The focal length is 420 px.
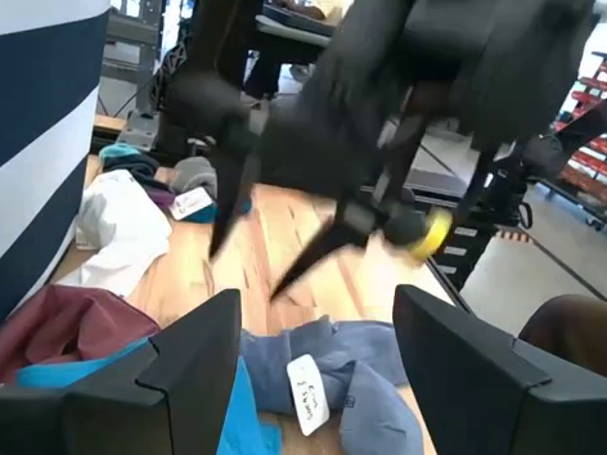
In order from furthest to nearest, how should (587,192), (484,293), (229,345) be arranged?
(587,192)
(484,293)
(229,345)

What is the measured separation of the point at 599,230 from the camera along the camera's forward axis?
3.529 metres

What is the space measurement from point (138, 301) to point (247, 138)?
20.6 centimetres

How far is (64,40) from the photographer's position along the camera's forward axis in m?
0.249

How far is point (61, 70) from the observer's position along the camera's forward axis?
0.834 feet

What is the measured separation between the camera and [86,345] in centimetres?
26.4

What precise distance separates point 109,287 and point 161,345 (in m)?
0.303

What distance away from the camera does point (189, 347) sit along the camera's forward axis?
69 millimetres

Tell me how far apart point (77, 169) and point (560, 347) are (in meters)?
0.752

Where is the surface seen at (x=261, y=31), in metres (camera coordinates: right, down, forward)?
(-0.102, -0.474, 1.006)

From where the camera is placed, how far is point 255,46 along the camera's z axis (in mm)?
1027

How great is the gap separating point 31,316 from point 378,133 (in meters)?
0.255

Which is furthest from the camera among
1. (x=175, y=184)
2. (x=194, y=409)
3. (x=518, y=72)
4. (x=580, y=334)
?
(x=580, y=334)

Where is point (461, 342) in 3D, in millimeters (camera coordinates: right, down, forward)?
(28, 20, 75)

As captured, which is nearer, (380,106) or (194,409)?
(194,409)

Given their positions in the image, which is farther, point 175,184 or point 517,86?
point 175,184

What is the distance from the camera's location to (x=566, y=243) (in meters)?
3.076

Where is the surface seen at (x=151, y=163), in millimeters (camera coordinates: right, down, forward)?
(-203, -85, 546)

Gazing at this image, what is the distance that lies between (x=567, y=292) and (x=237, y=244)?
246.7cm

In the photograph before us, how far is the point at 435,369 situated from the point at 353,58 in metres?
0.187

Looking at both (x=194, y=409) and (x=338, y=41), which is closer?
(x=194, y=409)

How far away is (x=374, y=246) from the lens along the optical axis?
594 millimetres

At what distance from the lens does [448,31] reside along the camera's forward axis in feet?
0.625
